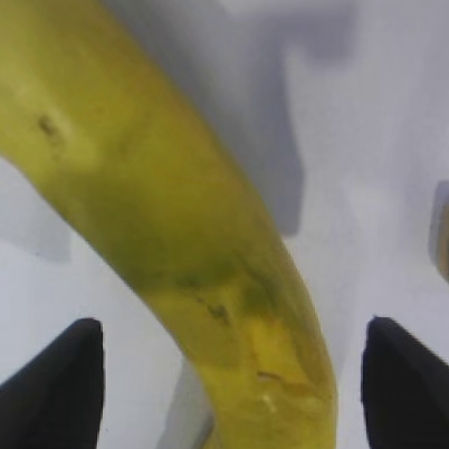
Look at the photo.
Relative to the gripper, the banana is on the left.
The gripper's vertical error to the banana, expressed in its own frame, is 2.6 inches up.
